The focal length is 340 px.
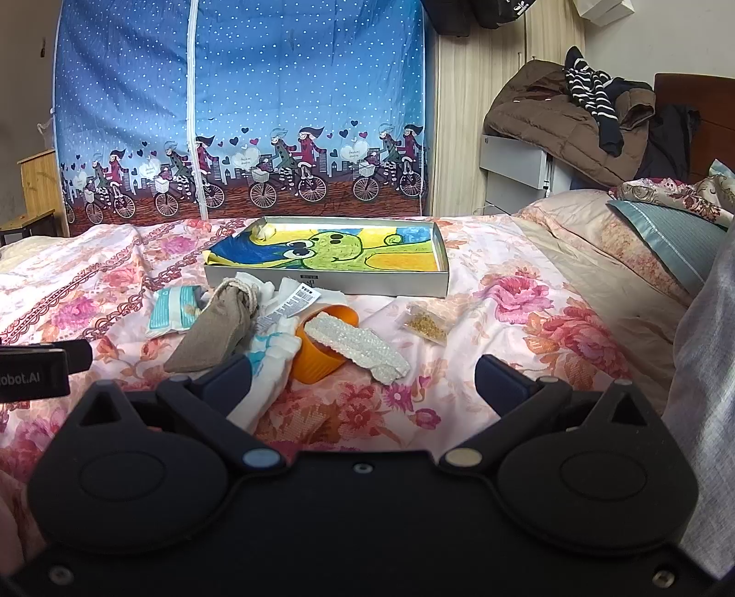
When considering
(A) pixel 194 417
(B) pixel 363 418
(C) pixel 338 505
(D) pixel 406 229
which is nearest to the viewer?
(C) pixel 338 505

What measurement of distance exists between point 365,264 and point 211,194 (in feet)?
3.253

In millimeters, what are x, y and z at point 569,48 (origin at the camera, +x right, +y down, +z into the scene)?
(887, -1087, 1036)

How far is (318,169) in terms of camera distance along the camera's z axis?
1232 mm

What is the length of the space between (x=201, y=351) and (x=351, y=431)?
0.127 meters

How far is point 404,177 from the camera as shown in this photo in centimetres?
129.9

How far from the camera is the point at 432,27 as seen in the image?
3.351 ft

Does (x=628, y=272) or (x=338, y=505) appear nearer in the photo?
(x=338, y=505)

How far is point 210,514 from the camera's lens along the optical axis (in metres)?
0.041

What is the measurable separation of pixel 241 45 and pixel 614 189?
1303mm

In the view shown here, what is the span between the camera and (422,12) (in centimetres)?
99.0

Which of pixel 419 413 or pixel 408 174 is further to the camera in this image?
pixel 408 174

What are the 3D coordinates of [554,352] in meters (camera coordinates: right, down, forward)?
(0.177, 0.057, 0.293)

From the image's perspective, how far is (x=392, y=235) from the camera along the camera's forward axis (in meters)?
0.585

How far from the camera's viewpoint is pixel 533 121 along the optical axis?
0.904 m

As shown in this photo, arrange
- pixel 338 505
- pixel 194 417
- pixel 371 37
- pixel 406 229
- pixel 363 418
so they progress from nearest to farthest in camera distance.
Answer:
1. pixel 338 505
2. pixel 194 417
3. pixel 363 418
4. pixel 406 229
5. pixel 371 37

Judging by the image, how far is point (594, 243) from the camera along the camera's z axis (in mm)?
603

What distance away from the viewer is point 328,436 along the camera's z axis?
0.219 m

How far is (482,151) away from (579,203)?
0.664 meters

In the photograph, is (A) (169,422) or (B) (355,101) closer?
(A) (169,422)

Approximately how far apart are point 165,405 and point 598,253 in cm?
72.3

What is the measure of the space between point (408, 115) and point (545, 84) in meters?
0.565

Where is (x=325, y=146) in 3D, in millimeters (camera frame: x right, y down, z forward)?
(-167, -551, 1196)
